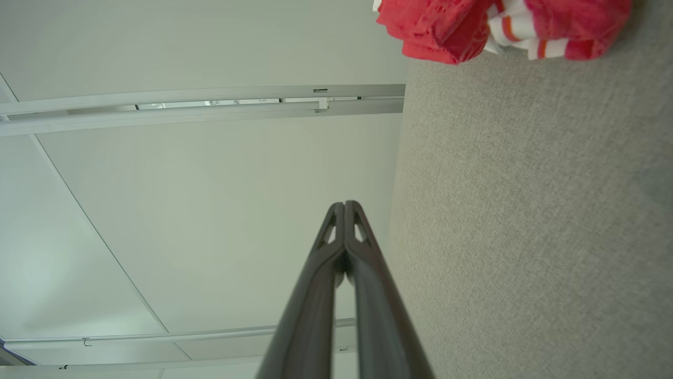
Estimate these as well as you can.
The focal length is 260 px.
- Estimate the distance between the camera and the spot at pixel 229,269.
- 966 mm.
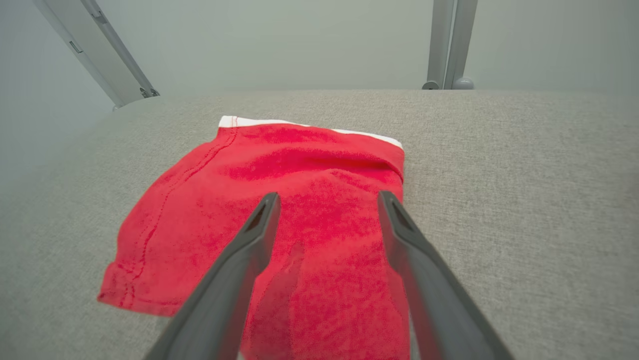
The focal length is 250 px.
- Estimate the distance between the camera and the spot at pixel 194,107.
- 370 mm.
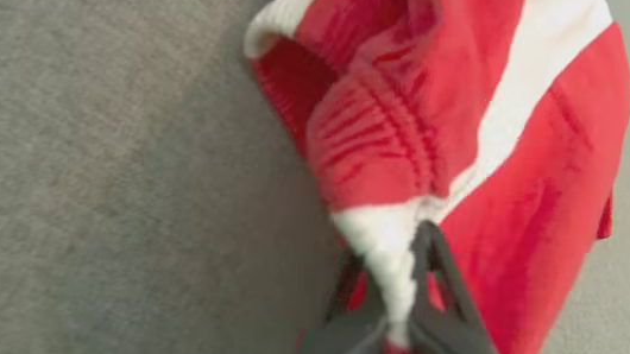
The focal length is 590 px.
- Estimate the distance between the camera and the spot at pixel 136,320.
- 123 mm.
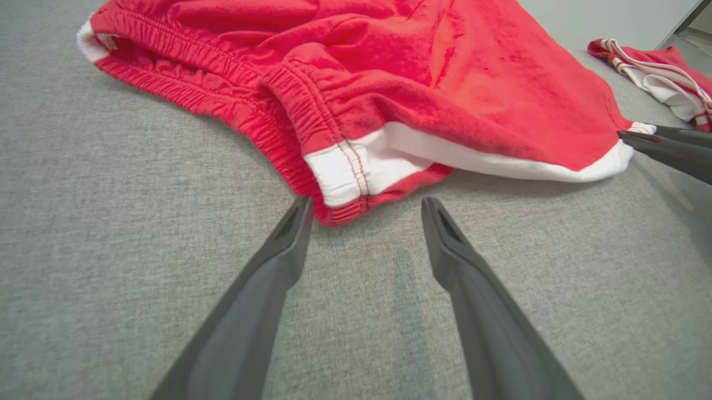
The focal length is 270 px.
- Estimate the distance between the camera and the spot at pixel 180,170.
- 125 mm.
